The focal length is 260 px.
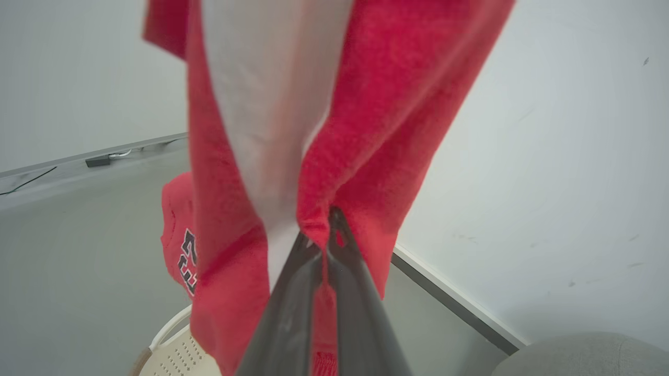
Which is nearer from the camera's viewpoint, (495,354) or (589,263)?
(589,263)

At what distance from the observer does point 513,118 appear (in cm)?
41.1

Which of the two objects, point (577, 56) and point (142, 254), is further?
point (142, 254)

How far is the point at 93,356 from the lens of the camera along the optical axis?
1.412ft

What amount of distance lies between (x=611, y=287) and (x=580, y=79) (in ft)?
1.106

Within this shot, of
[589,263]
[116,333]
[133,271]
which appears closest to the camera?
[589,263]

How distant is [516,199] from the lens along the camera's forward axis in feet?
1.477

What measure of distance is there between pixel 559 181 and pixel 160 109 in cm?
89.5

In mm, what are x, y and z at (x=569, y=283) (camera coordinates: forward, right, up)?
(434, 420, -135)

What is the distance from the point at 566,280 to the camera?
0.436 meters

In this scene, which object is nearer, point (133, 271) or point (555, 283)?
point (555, 283)

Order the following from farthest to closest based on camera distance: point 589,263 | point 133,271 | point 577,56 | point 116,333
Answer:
point 133,271
point 116,333
point 589,263
point 577,56

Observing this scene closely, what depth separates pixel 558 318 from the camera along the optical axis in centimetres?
46.5

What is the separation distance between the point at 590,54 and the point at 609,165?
159 millimetres

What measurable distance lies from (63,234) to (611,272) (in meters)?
1.128

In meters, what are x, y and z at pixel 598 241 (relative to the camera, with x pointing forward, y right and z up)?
(0.385, 0.423, -0.052)

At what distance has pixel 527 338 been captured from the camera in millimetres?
523

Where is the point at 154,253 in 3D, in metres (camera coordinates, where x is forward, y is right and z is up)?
(0.607, -0.441, -0.110)

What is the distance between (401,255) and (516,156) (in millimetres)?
347

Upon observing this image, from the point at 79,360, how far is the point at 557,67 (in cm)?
91.7

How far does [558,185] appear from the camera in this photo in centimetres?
39.9

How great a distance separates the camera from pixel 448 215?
1.817 ft

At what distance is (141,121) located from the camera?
0.642 metres
